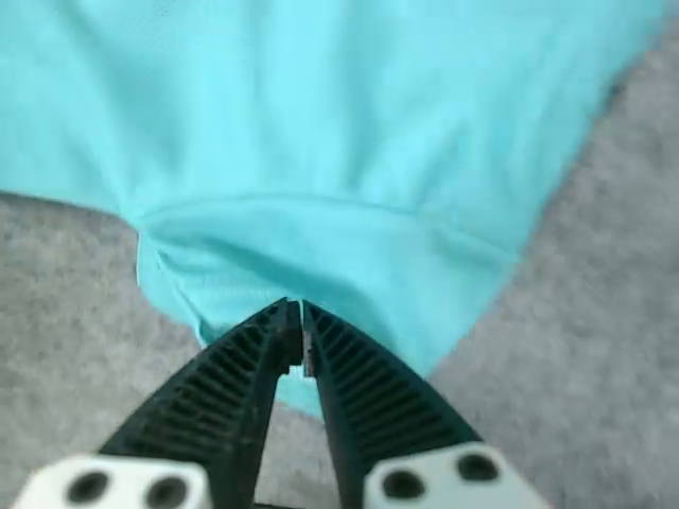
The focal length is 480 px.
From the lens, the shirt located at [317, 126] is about 170 mm away.
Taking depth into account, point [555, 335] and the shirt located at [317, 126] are 130 mm apart.
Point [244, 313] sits 187 mm from the camera.
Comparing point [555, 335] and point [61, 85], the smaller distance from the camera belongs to point [61, 85].
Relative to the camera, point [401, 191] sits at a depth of 179 mm.
